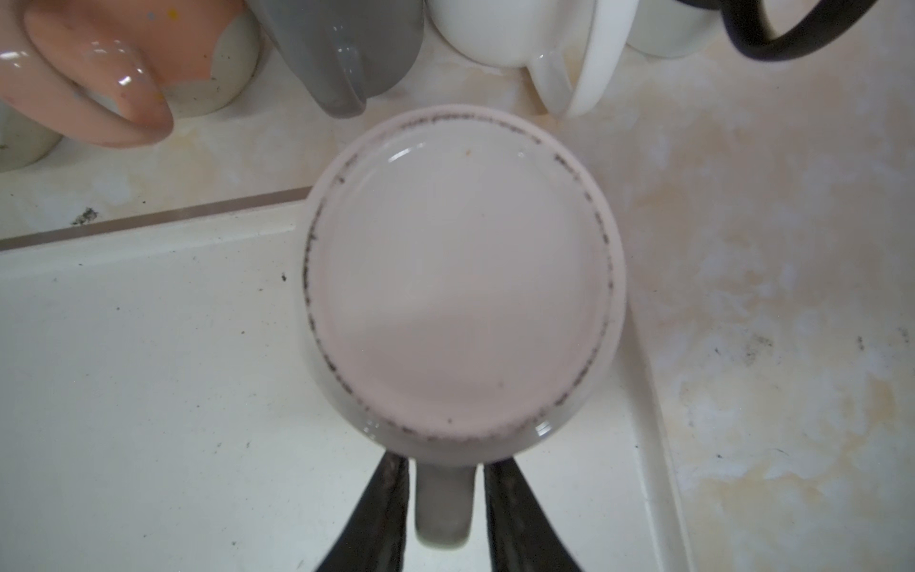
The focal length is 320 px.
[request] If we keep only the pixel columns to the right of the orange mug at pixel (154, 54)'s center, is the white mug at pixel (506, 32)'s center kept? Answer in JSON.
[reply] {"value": "yes"}
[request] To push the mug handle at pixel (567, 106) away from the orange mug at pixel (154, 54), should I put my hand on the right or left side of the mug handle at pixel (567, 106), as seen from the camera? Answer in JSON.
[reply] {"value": "left"}
